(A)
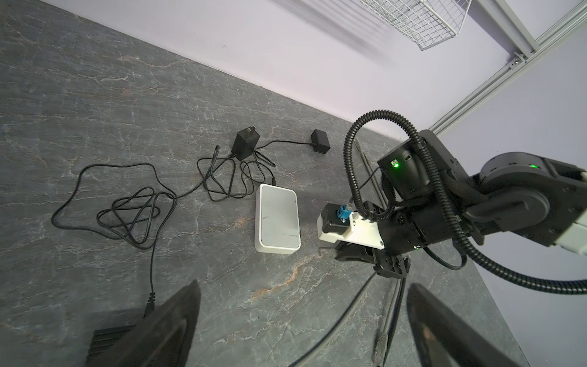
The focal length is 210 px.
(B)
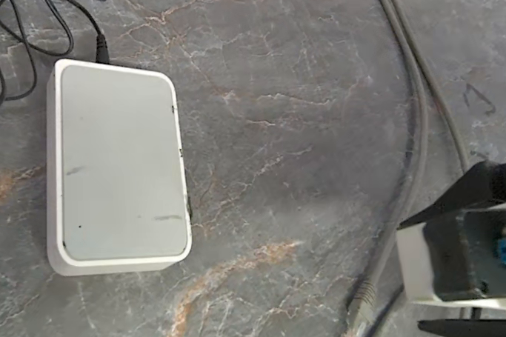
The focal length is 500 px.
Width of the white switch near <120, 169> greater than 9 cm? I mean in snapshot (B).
No
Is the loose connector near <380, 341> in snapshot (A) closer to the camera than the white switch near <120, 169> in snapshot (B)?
No
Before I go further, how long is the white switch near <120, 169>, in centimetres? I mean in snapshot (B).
About 10.6 cm
